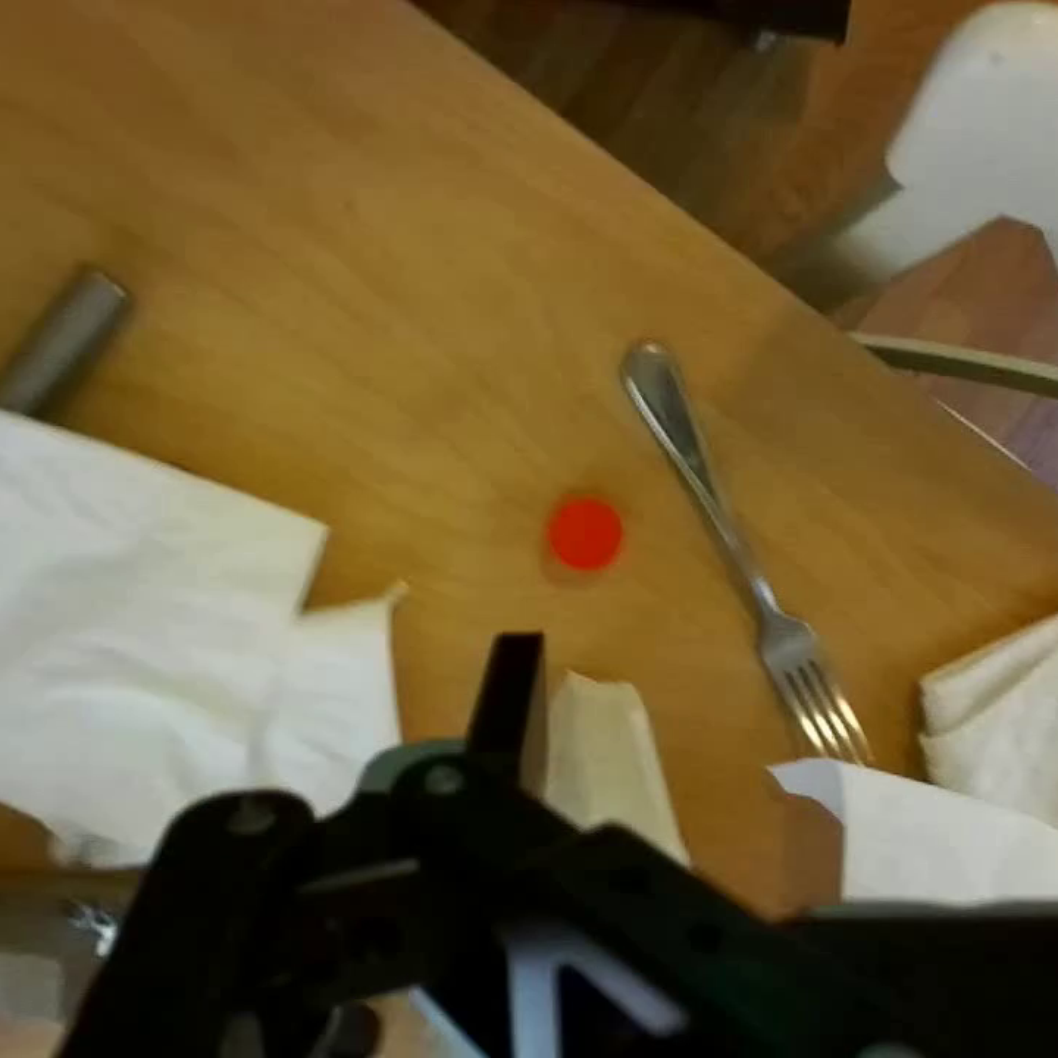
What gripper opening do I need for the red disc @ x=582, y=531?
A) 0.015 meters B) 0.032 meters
B) 0.032 meters
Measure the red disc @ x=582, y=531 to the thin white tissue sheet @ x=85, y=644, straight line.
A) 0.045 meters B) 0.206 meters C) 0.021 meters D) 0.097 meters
B) 0.206 meters
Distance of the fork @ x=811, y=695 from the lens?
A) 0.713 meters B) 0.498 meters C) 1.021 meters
B) 0.498 meters
